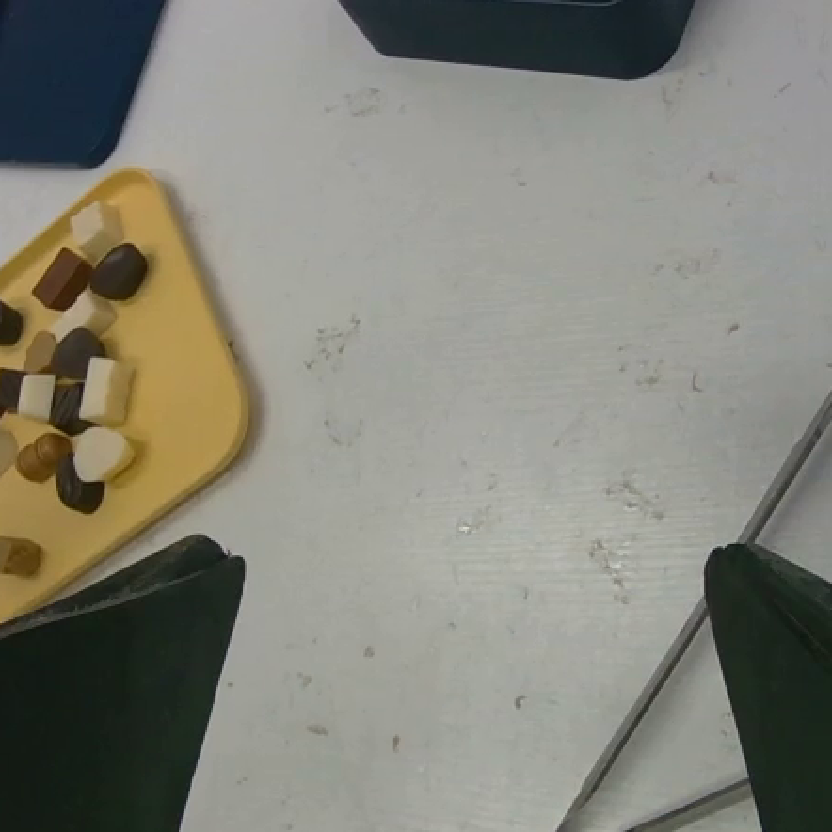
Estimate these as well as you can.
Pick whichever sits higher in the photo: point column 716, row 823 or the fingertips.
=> the fingertips
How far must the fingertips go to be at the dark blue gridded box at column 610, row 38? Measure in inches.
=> 12.2
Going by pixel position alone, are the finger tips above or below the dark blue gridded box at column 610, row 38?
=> below
